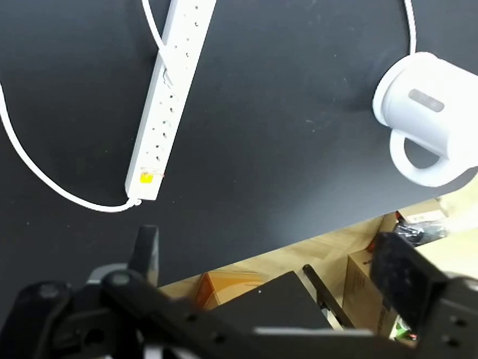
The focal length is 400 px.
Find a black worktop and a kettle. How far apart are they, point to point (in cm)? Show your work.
Black worktop: at (267, 153), depth ~ 73.4 cm
Kettle: at (448, 118), depth ~ 63.8 cm
Offset across the image ~ 27.5 cm
Depth offset = 73.4 - 63.8 = 9.6 cm
Total distance = sqrt(offset across the image**2 + depth offset**2) = sqrt(27.5**2 + 9.6**2) = 29.1 cm
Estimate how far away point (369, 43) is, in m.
0.67
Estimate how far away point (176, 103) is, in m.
0.61
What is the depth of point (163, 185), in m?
0.71
